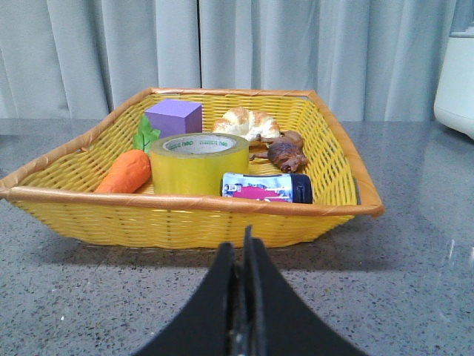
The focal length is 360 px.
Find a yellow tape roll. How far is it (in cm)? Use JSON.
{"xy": [198, 163], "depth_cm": 35.9}
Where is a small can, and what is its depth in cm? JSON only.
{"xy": [266, 188], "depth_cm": 31.1}
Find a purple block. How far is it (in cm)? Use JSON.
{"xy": [174, 117], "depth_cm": 48.3}
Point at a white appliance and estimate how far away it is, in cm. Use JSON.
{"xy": [456, 70], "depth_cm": 59.3}
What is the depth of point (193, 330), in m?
0.069
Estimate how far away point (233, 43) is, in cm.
73.2
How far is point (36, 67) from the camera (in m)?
0.749
